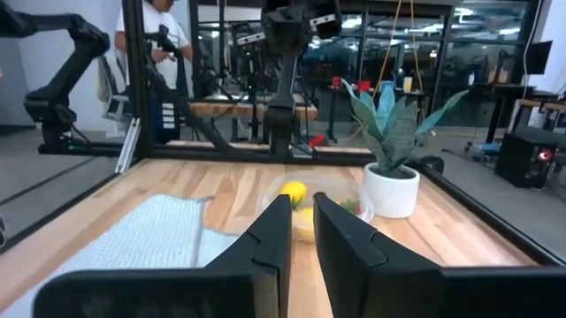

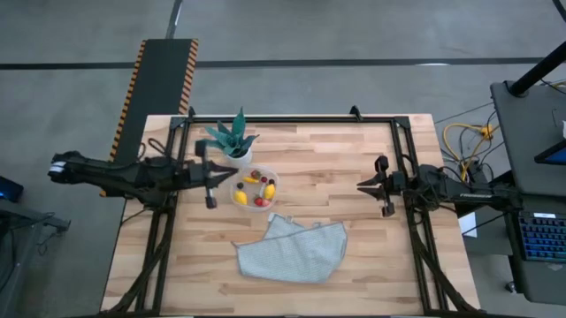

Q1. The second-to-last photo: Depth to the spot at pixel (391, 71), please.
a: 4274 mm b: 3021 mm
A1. a

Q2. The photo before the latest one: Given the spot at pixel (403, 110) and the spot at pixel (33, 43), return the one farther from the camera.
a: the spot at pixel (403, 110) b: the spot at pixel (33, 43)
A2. b

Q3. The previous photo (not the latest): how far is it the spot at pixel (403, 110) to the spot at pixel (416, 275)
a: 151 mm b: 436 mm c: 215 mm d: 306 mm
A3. b

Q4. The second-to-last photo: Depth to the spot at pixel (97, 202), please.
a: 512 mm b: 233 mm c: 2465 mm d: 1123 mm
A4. a

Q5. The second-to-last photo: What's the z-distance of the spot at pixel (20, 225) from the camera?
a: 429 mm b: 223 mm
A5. a

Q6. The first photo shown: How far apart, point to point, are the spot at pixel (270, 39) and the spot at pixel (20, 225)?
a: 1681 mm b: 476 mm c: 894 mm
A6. b

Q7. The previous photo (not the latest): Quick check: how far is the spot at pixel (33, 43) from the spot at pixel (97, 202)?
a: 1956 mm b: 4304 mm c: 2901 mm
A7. b

